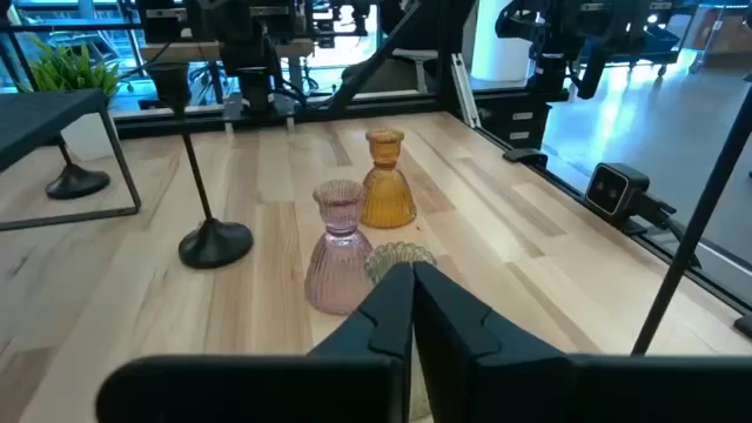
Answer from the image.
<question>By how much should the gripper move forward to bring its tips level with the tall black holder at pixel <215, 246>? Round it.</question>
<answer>Around 24 cm</answer>
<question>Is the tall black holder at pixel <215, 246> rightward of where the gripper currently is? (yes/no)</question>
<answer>No</answer>
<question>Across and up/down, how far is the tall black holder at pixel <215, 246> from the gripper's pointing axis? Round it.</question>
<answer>Left 17 cm and down 10 cm</answer>
